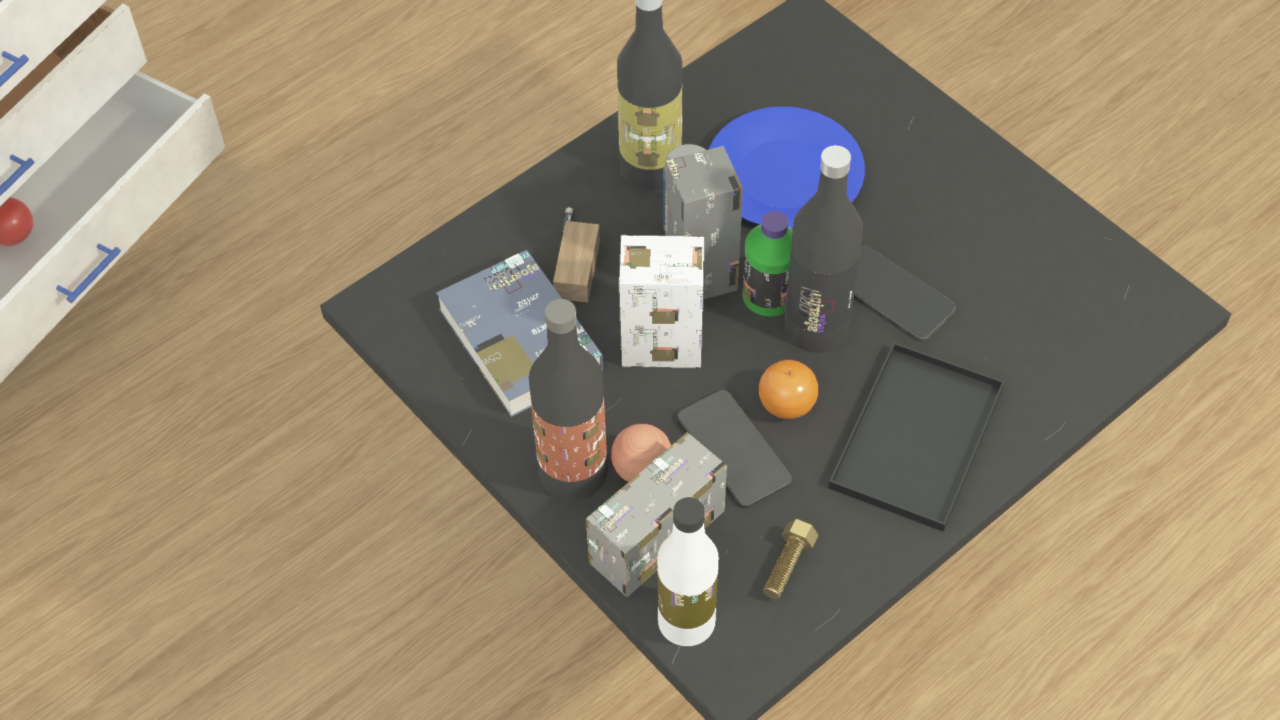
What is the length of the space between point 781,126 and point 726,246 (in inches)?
10.85

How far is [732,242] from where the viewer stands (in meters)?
2.118

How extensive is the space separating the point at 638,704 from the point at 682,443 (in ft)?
2.328

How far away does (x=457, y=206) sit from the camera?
120.41 inches

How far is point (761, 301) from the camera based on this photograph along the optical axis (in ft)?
7.073

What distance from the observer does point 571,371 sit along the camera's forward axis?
1.864 m

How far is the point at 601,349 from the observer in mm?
2153

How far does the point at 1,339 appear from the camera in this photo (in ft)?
8.736

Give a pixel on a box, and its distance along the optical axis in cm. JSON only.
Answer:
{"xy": [707, 213], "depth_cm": 205.9}

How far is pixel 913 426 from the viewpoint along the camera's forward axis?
2.085m

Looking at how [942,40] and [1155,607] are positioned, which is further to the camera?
[942,40]

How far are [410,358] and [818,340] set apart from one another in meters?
0.470

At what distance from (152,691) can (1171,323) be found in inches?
56.97

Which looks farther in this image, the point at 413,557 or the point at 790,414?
the point at 413,557

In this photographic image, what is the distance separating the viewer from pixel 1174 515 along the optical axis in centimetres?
271.6

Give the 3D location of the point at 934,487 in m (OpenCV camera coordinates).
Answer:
(0.323, 0.140, 2.040)

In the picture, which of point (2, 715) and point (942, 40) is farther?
point (942, 40)

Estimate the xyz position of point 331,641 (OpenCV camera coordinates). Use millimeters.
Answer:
(-434, 396, 2618)

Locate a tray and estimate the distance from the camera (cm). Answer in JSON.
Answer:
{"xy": [917, 436], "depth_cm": 207.8}
